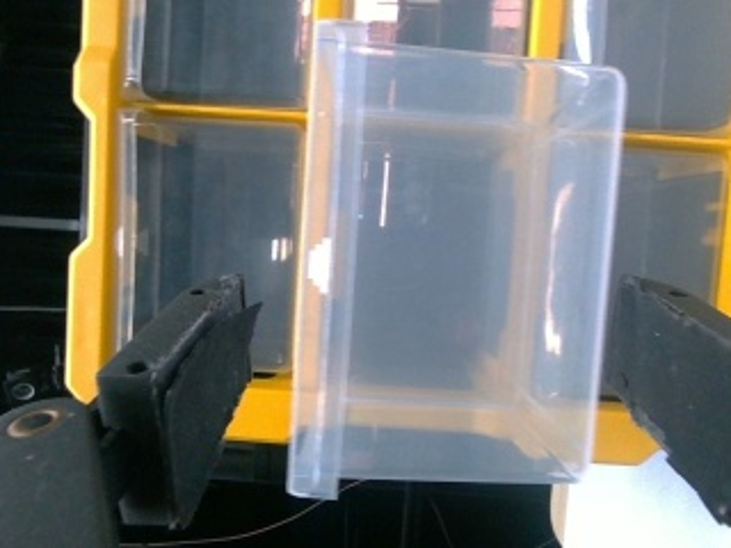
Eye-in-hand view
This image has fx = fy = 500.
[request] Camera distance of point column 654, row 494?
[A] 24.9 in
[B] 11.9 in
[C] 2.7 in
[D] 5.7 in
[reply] B
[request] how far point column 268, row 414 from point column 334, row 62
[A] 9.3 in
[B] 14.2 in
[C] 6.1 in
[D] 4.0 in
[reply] C
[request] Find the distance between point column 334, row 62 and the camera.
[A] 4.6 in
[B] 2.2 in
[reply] A
